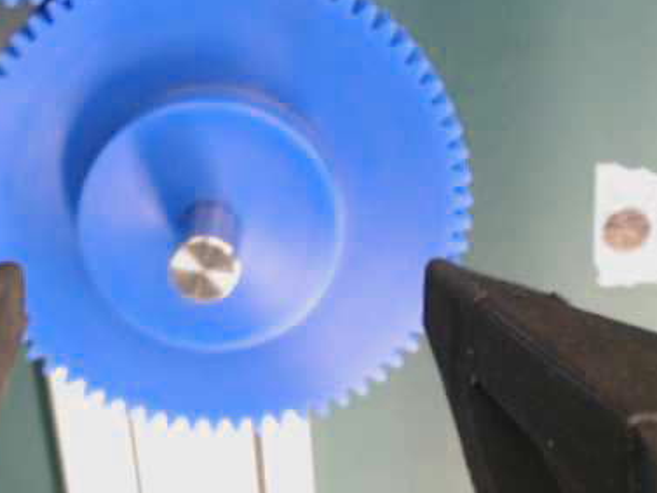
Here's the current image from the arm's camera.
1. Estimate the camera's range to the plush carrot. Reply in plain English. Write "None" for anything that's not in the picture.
None
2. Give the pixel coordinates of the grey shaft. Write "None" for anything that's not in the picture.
(x=204, y=269)
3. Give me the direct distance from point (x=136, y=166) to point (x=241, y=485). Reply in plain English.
Close to 0.118 m.
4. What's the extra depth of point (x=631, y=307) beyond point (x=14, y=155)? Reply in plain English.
About 0.093 m.
